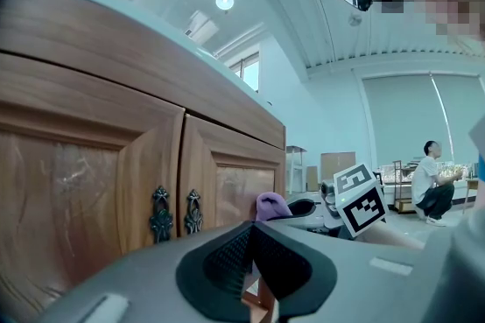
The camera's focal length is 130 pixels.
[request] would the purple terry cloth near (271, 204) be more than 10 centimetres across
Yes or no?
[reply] No.
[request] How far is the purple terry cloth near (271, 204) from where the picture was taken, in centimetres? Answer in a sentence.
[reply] Along the camera's viewing axis, the purple terry cloth near (271, 204) is 22.5 centimetres out.
